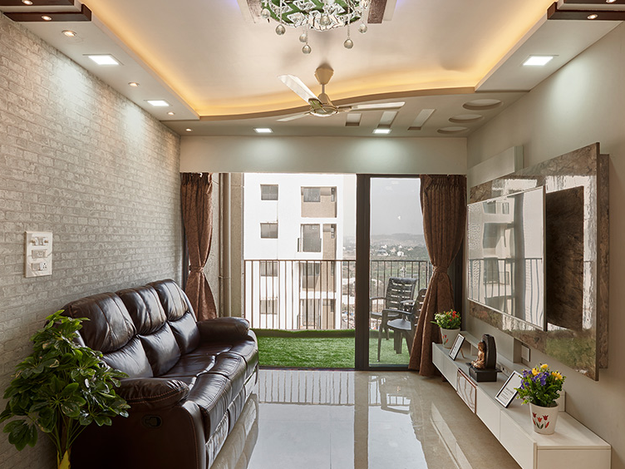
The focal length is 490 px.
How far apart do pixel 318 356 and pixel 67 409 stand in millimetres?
4037

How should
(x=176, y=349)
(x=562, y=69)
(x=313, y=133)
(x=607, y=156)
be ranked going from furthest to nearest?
(x=313, y=133)
(x=176, y=349)
(x=562, y=69)
(x=607, y=156)

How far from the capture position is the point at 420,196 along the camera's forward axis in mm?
5382

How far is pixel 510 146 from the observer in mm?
4063

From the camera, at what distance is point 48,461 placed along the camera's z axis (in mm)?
3007

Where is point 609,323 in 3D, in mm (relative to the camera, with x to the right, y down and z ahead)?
(1579, 475, 2560)

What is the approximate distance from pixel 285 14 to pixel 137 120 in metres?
2.49

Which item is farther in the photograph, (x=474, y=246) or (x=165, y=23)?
(x=474, y=246)

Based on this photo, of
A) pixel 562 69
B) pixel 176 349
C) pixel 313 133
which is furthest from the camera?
pixel 313 133

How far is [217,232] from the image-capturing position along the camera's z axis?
705cm

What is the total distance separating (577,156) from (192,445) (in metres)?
2.70

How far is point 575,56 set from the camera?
2.93 meters

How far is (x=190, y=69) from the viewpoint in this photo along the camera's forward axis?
147 inches

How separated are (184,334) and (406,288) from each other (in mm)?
2527

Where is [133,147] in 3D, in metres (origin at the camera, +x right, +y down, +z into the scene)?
(-1.53, -0.74, 4.16)

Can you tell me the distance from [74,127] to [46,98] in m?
0.33

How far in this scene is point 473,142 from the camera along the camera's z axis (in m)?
5.12

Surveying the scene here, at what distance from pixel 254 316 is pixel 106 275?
4.06 m

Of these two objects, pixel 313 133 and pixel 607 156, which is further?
pixel 313 133

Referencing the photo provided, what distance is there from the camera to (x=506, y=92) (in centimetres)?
365

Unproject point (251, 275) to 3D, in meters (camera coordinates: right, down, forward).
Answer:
(-0.95, 0.64, 7.59)

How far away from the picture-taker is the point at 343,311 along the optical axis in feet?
24.7

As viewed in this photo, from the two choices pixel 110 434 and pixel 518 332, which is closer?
pixel 110 434
